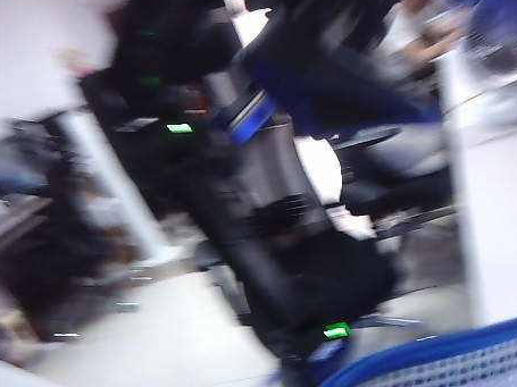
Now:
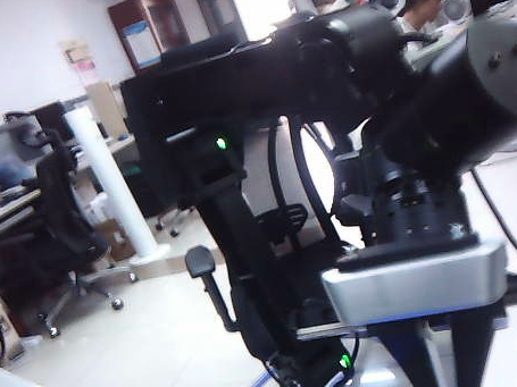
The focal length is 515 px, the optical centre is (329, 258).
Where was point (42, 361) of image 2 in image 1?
[62, 365]
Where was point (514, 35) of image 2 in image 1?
moved
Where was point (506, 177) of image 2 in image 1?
[508, 151]
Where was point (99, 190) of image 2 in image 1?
[110, 195]
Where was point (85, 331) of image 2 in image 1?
[103, 334]
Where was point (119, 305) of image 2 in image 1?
[136, 307]
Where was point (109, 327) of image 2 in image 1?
[126, 329]
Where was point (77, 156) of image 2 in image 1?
[87, 162]
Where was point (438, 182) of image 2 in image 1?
moved
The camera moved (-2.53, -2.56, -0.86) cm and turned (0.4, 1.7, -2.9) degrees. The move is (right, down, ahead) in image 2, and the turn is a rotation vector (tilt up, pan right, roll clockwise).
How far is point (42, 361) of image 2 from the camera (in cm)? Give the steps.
Same point in image 1: (62, 365)
Lens distortion: small
Corrected for the turn = (62, 365) rotated by (-0.4, -1.7, 2.9) degrees = (37, 356)
Shift in x = 37 - 42 = -5 px, too small to triangulate
Depth by eye ~ 285.7 cm
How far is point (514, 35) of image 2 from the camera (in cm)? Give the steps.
Same point in image 1: it moved, so can't triangulate
Depth by eye ~ 25.9 cm
